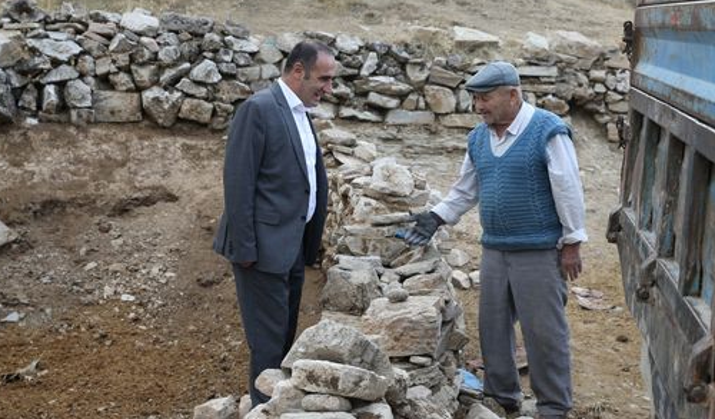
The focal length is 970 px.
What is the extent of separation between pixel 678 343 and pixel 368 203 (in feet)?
11.7

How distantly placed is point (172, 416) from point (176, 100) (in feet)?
16.5

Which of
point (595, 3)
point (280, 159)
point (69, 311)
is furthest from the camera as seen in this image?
point (595, 3)

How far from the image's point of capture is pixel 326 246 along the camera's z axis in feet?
24.0

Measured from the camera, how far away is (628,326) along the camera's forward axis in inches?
287

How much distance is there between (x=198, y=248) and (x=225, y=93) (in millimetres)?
2493

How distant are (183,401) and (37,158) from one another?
4237 mm

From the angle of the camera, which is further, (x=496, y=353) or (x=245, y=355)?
(x=245, y=355)

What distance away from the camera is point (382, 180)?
660cm

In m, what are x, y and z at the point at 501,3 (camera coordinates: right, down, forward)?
(2.20, -3.15, 14.82)

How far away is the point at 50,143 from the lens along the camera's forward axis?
9.07m

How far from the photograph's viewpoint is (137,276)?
7484mm

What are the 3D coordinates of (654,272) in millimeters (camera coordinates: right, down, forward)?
(1055, 224, 3415)

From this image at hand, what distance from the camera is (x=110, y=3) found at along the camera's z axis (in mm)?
12009

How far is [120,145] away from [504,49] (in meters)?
4.76

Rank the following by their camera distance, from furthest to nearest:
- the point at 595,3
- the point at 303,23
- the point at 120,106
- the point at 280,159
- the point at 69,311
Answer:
the point at 595,3
the point at 303,23
the point at 120,106
the point at 69,311
the point at 280,159

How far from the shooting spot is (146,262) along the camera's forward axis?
25.2ft

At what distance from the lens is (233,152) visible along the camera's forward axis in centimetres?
449

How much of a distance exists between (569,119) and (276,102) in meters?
7.46

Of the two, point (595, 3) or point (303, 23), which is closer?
point (303, 23)

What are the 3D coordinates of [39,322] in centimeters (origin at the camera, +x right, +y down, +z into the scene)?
(-224, 80, 682)

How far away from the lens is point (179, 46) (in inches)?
387

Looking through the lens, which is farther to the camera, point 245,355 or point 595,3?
point 595,3
